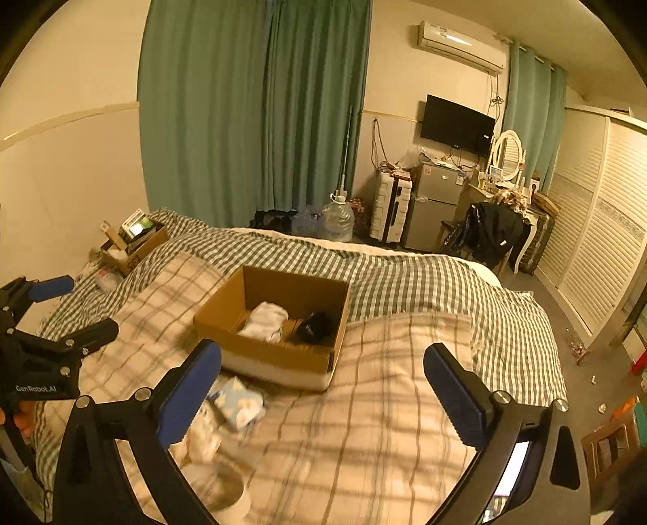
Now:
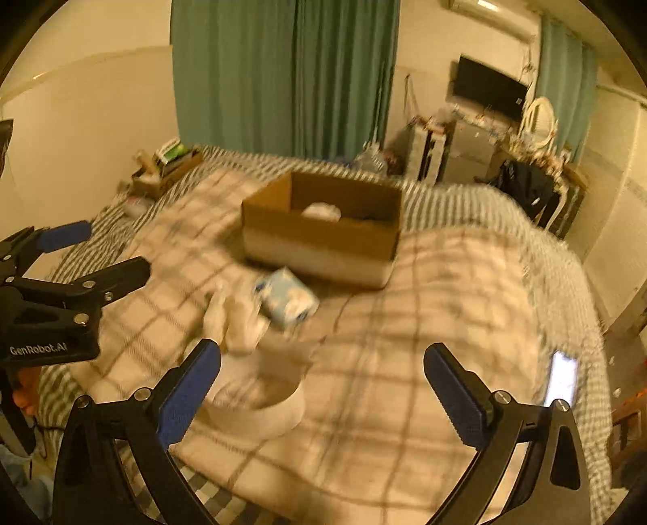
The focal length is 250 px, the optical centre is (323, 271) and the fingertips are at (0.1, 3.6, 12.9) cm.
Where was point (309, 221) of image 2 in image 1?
[252, 344]
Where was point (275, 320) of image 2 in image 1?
[229, 424]
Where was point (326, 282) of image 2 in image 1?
[275, 384]
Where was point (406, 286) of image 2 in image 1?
[347, 388]
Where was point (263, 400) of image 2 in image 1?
[222, 495]
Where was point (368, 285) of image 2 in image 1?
[311, 389]
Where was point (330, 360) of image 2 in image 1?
[271, 467]
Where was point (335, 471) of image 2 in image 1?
out of view
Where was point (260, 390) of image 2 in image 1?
[220, 486]
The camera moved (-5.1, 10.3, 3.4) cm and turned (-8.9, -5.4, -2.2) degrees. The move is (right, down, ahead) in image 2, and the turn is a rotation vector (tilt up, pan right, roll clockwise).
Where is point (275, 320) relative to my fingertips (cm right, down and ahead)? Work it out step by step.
Same point in image 1: (229, 424)
Lens distortion: too large to triangulate
Depth ≈ 29.5 cm
Right of the camera ≈ -5.8 cm
Down from the camera ≈ 5.9 cm
Offset = (right, down, depth) - fingertips = (-5.8, 5.9, 29.5) - (0.1, 3.6, 12.9) = (-5.9, 2.3, 16.6) cm
Between the fingers? no
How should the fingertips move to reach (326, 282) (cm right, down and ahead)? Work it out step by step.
Same point in image 1: (275, 384)
Lens distortion: too large to triangulate
Depth ≈ 35.2 cm
Right of the camera = (x - centre x) · depth / focal length = (326 - 323) · 35.2 / 250 = 0.4 cm
Down from the camera = (y - centre y) · depth / focal length = (282 - 271) · 35.2 / 250 = 1.5 cm
Offset = (right, down, depth) - fingertips = (0.4, 1.5, 35.2) - (0.1, 3.6, 12.9) = (0.3, -2.1, 22.3) cm
Between the fingers? no
